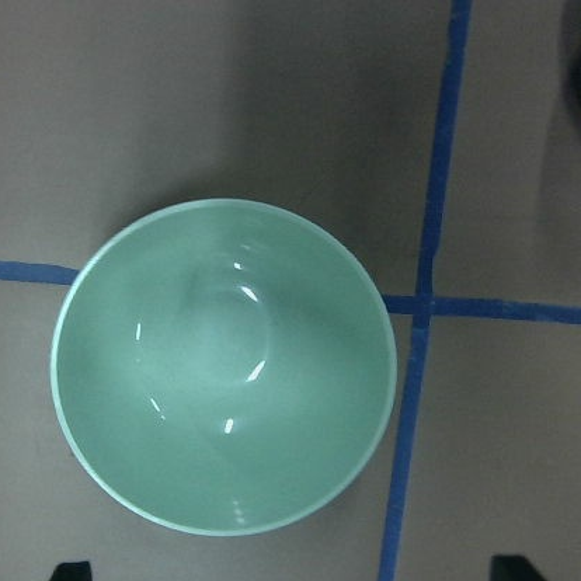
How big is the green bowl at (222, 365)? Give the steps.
Physical size ≈ 14.8 cm
Opposite edges: (51, 367), (395, 367)
Size in pixels = 395 − 51 = 344 px
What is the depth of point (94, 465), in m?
0.283
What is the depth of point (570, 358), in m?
0.366
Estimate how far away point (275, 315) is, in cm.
34.2
